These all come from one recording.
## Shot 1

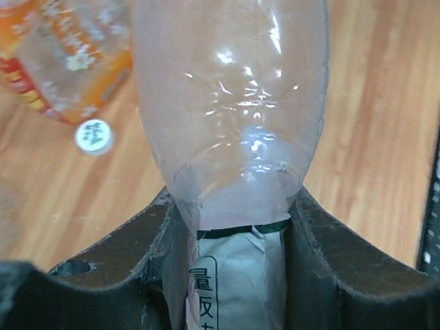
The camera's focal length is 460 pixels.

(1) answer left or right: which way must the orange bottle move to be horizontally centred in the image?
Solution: Right
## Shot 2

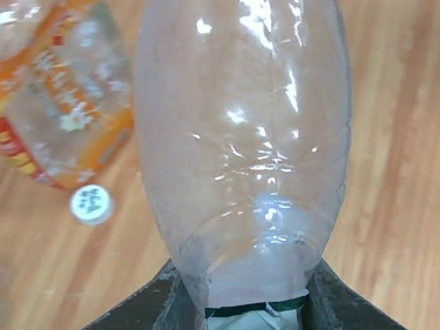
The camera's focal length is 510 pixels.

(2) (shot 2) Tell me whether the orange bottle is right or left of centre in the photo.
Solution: Left
